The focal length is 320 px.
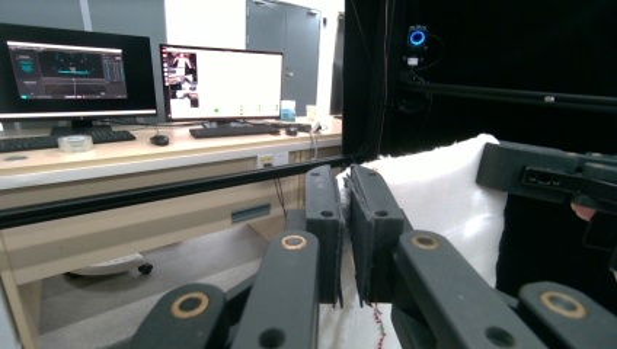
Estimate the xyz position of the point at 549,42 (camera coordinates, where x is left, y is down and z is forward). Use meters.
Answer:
(-0.749, -0.412, 0.977)

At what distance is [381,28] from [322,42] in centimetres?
421.5

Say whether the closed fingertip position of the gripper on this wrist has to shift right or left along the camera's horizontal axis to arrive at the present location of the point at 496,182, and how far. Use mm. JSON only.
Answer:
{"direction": "right", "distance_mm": 89}

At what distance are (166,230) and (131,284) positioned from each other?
0.486 m

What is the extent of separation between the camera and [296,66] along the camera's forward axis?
16.549 feet

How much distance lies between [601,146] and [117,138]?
169.4 cm

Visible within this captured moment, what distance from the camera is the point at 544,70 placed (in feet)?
3.244

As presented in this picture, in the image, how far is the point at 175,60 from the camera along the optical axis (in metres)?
1.461

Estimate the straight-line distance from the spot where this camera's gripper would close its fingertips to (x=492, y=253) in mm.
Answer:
128

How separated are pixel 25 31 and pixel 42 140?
415mm

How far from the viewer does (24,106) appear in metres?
1.241

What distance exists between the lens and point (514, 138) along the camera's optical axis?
1.098m

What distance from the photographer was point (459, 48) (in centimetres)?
120.7

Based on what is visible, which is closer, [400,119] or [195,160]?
[195,160]

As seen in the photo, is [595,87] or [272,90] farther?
[272,90]

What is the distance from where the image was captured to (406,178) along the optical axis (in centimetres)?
15.1

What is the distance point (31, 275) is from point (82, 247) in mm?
165

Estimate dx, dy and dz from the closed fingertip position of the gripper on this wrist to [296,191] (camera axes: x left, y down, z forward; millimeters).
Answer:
(78, 80, 1569)

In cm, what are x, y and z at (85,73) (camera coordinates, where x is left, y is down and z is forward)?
(94.2, -42.7, 131.8)

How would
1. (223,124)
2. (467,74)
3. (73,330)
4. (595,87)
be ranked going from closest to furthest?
(595,87), (467,74), (73,330), (223,124)

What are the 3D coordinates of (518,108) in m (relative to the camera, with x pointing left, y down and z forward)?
(-0.713, -0.226, 1.066)

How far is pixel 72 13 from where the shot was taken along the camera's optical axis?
1407 mm

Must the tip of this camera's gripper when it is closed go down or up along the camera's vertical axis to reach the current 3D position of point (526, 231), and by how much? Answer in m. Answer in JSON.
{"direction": "down", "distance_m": 0.185}

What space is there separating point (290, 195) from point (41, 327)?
1.197 m

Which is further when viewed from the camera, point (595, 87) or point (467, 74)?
point (467, 74)

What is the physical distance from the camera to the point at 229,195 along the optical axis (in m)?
1.465

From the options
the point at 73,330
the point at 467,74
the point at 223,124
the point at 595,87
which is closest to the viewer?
the point at 595,87
